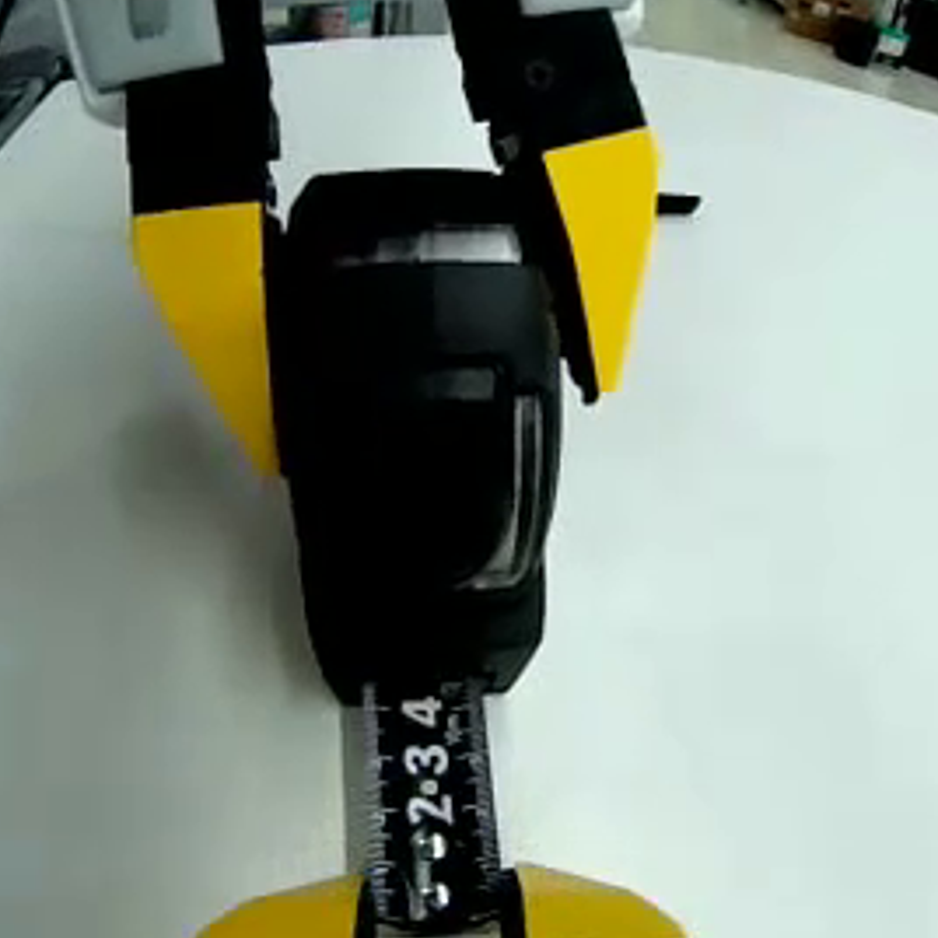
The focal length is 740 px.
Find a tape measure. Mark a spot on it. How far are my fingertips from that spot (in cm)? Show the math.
Where the fingertips would meet: at (470, 868), depth ~ 12.5 cm
Tape measure: at (428, 792), depth ~ 12.6 cm
Ahead = object depth - fingertip depth = 12.6 - 12.5 = 0.1 cm
Right of the fingertips ~ -0.8 cm
Down from the fingertips ~ -1.5 cm
Distance = sqrt(ahead**2 + right**2 + down**2) = sqrt(0.1**2 + (-0.8)**2 + (-1.5)**2) = 1.7 cm
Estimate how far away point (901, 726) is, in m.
0.147
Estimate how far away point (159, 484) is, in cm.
17.9
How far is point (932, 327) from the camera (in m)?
0.247
